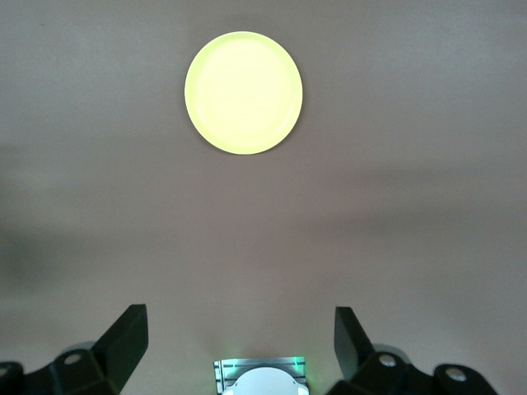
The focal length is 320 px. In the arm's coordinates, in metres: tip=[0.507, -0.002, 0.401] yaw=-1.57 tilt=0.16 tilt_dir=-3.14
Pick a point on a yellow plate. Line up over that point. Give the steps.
Yellow plate: pixel (244, 93)
Where the gripper would land: (256, 169)
Error right in the image ≈ -0.018 m
Error up in the image ≈ 0.127 m
Image right, in the arm's axes = (cos(yaw), sin(yaw)) = (cos(-1.57), sin(-1.57)) = (0.001, -1.000)
Image up, in the arm's axes = (-sin(yaw), cos(yaw)) = (1.000, 0.001)
Move = error right × image right + error up × image up = -0.018 × (0.001, -1.000) + 0.127 × (1.000, 0.001) = (0.127, 0.018) m
New position = tip + move = (0.507, -0.002) + (0.127, 0.018) = (0.634, 0.016) m
Distance to move = √(0.127² + 0.018²) = 0.128 m
Already lined up (within 0.02 m)? 0.128 ≥ 0.02, so no
